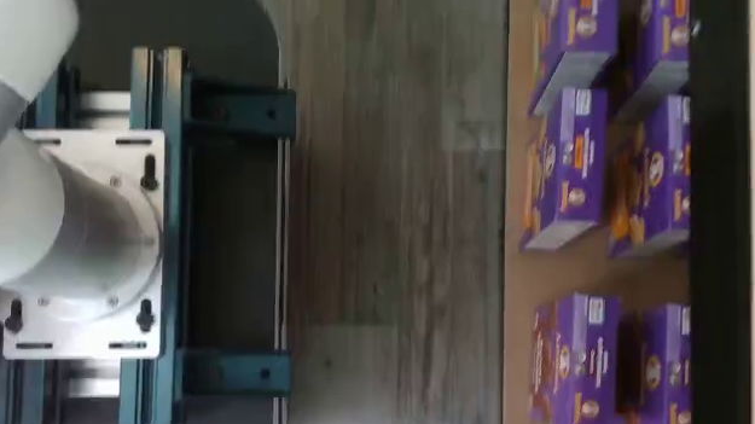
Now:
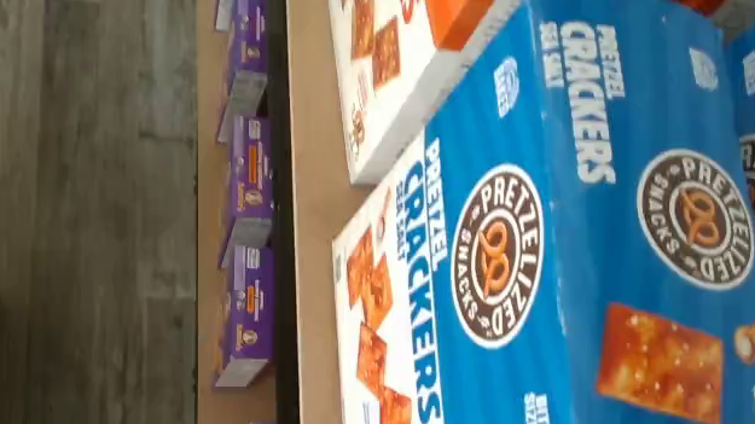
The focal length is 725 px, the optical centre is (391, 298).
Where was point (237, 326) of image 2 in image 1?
[562, 184]
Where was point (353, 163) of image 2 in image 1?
out of view
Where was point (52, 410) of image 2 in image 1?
[365, 262]
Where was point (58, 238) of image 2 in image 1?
[366, 87]
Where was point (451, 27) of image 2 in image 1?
out of view
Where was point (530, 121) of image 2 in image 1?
out of view
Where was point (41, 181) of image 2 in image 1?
[349, 25]
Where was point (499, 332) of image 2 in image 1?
out of view
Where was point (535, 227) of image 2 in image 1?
out of view
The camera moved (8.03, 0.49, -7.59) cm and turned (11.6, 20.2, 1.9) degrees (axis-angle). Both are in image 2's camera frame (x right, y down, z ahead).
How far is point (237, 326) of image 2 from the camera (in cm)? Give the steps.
Match in image 1: (562, 184)
Lens distortion: small
Without the rotation = (562, 184) rotated by (-11.6, -20.2, -1.9) degrees = (300, 333)
Parallax in x = 300 − 237 = 63 px
Pixels from centre = 300 − 391 = -91 px
Depth = (focal length × move right − pixels from centre × move ahead) ÷ parallax = (725 × 8.03 − (-91) × (-7.59)) ÷ 63 = (5821.75 − 690.69) ÷ 63 = 5131.06 ÷ 63 = 81.4 cm
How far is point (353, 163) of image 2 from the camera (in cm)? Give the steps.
Match in image 1: out of view, so can't triangulate
Depth ≈ 41.1 cm
